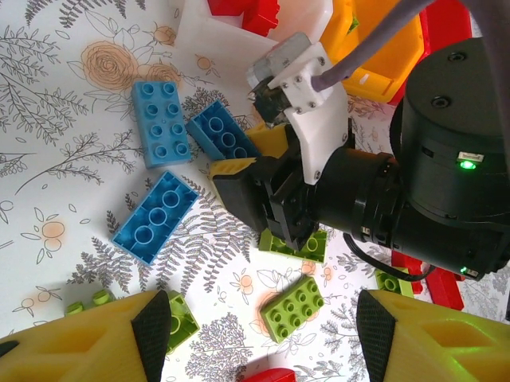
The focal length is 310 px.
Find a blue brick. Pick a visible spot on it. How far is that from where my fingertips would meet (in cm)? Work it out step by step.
Where the fingertips would meet: pixel (263, 305), depth ≈ 9.4 cm
Blue brick: pixel (221, 134), depth ≈ 26.8 cm
Forward = object depth - fingertip depth = 26.8 - 9.4 = 17.4 cm
Right of the fingertips ≈ -3.3 cm
Down from the fingertips ≈ -8.4 cm
Straight-line distance = sqrt(forward^2 + right^2 + down^2) = sqrt(17.4^2 + (-3.3)^2 + (-8.4)^2) = 19.6 cm
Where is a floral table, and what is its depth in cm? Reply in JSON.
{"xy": [64, 79], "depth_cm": 22.2}
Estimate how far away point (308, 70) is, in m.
0.160
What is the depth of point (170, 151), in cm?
23.7
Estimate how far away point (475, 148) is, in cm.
10.5
